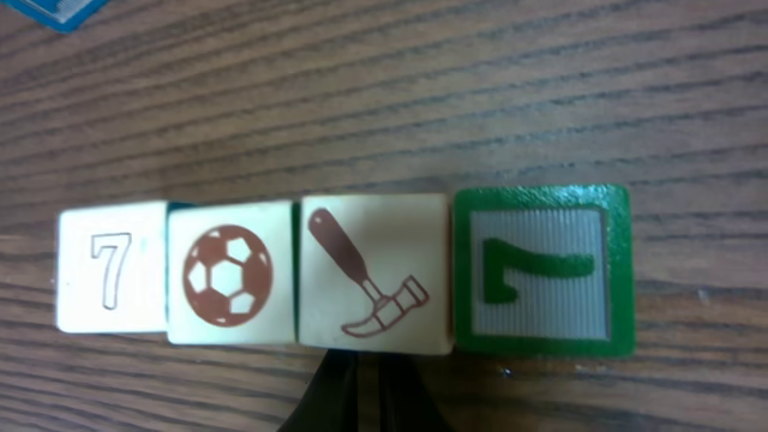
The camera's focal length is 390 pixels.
Q1. A mislabeled point sits on the green cube at (543, 238) although it was supposed to mark the seven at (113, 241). Is the mistake an offset to the left or right?
A1. right

Q2. Which arrow key, left or right, moves a cursor on this image from the seven toward the green cube at (543, 238)?
A2. right

Q3. Which way should the camera pan to bring the football to the middle of the frame: left or right?
A3. left

Q4. Turning the photo upside down by flipping it top to bottom, on which side would the football appear, left or right?
A4. left

